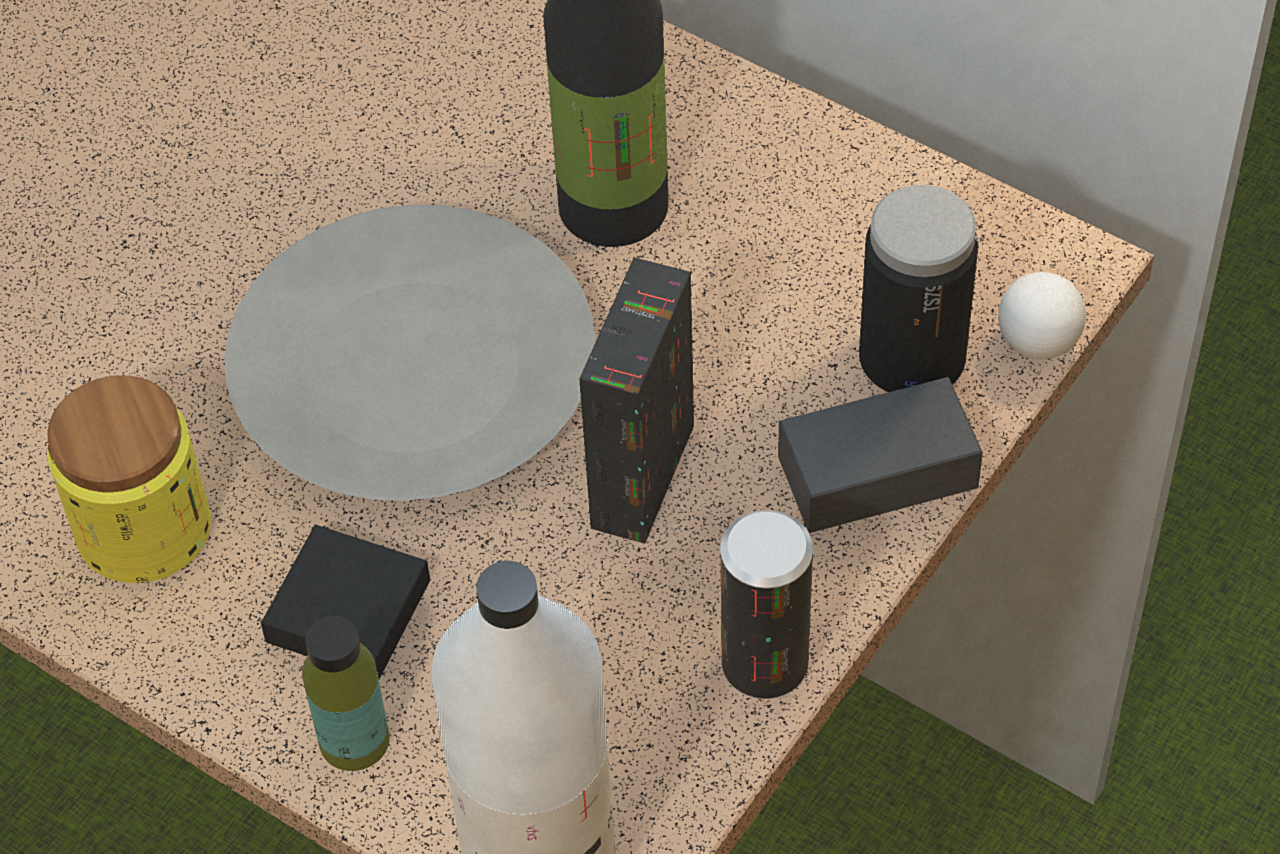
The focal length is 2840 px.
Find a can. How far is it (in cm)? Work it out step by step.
Location: (765, 603)
Edges: (721, 604), (810, 604)
Span in the image = 810 - 721 = 89 px
Real span: about 5.2 cm
Depth = focal length * real span / span in the image = 2840 * 5.2 / 89 = 165.9 cm
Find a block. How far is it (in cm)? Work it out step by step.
Location: (879, 454)
Edges: (787, 478), (971, 429)
Span in the image = sqrt((971 - 787)^2 + (478 - 429)^2) = 190 px
Real span: about 12.0 cm
Depth = focal length * real span / span in the image = 2840 * 12.0 / 190 = 179.4 cm
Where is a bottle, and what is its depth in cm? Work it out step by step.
Location: (524, 723)
Edges: (438, 716), (603, 703)
Span in the image = sqrt((603 - 438)^2 + (716 - 703)^2) = 166 px
Real span: about 8.5 cm
Depth = focal length * real span / span in the image = 2840 * 8.5 / 166 = 145.4 cm
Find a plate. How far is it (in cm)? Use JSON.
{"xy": [409, 352], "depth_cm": 187.5}
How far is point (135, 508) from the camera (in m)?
1.71
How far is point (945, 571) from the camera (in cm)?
254.5
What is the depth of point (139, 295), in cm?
191.4
